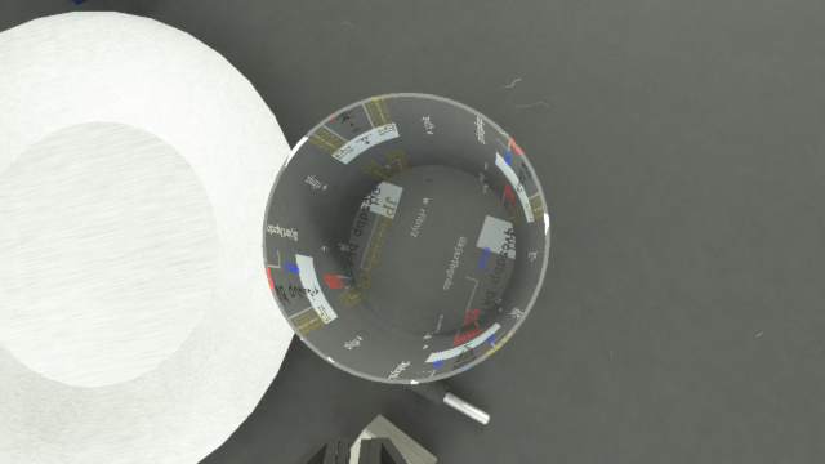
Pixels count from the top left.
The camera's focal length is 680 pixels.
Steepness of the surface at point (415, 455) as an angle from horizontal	90 deg
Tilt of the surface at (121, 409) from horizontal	23 deg
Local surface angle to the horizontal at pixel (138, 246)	0 deg
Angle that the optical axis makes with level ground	80 deg
